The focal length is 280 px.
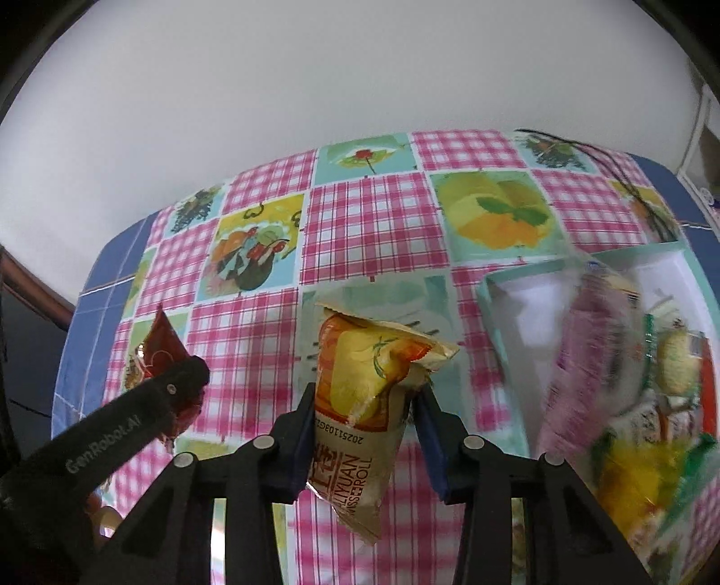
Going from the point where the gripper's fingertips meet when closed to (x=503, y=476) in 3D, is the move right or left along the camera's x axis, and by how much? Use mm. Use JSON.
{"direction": "right", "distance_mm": 34}

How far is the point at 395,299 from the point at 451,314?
43mm

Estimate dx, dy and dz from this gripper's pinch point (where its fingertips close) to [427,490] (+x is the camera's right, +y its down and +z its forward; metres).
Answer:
(0.038, 0.073, 0.017)

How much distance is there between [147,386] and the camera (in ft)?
0.235

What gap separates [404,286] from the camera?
21.0cm

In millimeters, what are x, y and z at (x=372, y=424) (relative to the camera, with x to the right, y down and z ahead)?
(3, 36, 87)

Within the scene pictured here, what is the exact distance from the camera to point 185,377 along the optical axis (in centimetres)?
12.2

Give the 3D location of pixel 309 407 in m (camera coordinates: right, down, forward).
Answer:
(-0.020, 0.033, 0.094)

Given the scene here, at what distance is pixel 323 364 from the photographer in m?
0.102

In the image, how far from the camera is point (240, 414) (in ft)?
0.629

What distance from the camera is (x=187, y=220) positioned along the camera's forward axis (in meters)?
0.322

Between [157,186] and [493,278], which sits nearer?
[493,278]

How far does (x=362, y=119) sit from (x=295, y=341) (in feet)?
0.944

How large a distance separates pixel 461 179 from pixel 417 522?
0.299 metres

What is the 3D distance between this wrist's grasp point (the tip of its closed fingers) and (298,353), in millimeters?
92

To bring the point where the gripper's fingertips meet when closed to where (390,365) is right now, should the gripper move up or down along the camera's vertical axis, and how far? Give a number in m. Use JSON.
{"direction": "up", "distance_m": 0.020}

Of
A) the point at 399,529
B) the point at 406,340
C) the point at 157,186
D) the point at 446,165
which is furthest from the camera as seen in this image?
the point at 157,186

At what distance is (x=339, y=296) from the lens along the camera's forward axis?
218mm

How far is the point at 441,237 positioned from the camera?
8.70 inches

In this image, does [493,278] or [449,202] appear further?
[449,202]

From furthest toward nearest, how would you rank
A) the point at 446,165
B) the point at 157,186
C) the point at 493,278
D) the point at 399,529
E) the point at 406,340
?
the point at 157,186, the point at 446,165, the point at 493,278, the point at 399,529, the point at 406,340

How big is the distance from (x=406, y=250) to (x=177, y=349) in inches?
7.21

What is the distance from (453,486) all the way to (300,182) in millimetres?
322

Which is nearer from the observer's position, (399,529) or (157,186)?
(399,529)

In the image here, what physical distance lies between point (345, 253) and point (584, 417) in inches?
8.27

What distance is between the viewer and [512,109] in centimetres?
25.5

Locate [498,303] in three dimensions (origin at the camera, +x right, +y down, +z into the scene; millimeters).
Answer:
(97, -10, 184)
